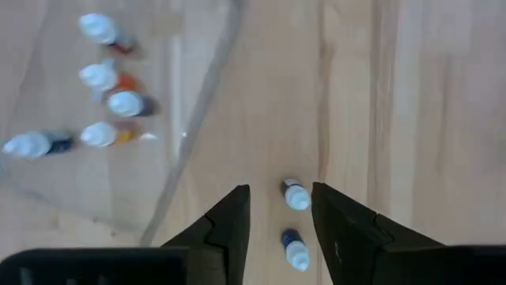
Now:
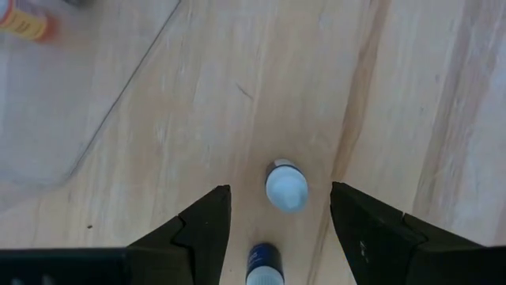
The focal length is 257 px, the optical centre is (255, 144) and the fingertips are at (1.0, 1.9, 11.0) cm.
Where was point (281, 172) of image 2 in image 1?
[293, 189]
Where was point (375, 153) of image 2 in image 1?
[339, 166]
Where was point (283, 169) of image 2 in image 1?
[293, 187]
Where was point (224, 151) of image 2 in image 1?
[253, 179]
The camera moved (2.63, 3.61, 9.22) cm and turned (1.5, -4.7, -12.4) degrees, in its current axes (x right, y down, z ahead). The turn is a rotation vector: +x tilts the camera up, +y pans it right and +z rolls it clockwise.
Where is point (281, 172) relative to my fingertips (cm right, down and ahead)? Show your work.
Match in image 1: (293, 189)
Lens distortion: small
Without the rotation = (293, 189) rotated by (-1.5, 4.7, 12.4) degrees = (303, 206)
Disparity in y = 206 - 172 = 34 px
Pixels from centre = 206 - 144 = 62 px
Depth = (focal length · move down - pixels from centre · move ahead) / disparity = (257 · 3.61 - 62 · 9.22) / 34 = (927.77 - 571.64) / 34 = 356.13 / 34 = 10.5 cm
Right of the camera = (x - centre x) · depth / focal length = (281 - 255) · 10.5 / 257 = 1.1 cm
Down from the camera = (y - centre y) · depth / focal length = (172 - 144) · 10.5 / 257 = 1.1 cm
Offset = (right, down, depth) - fingertips = (1.1, 1.1, 10.5) - (1.0, 1.9, 11.0) = (0.1, -0.8, -0.5) cm
If I closed now, would that point be between the fingertips? yes
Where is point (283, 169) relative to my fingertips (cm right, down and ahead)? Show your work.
Match in image 1: (293, 187)
Lens distortion: small
Without the rotation = (293, 187) rotated by (-1.5, 4.7, 12.4) degrees = (304, 204)
Disparity in y = 204 - 169 = 35 px
Pixels from centre = 204 - 144 = 60 px
Depth = (focal length · move down - pixels from centre · move ahead) / disparity = (257 · 3.61 - 60 · 9.22) / 35 = (927.77 - 553.2) / 35 = 374.57 / 35 = 10.7 cm
Right of the camera = (x - centre x) · depth / focal length = (283 - 255) · 10.7 / 257 = 1.2 cm
Down from the camera = (y - centre y) · depth / focal length = (169 - 144) · 10.7 / 257 = 1.0 cm
Offset = (right, down, depth) - fingertips = (1.2, 1.0, 10.7) - (1.0, 1.9, 11.0) = (0.2, -0.9, -0.3) cm
If I closed now, would that point be between the fingertips? yes
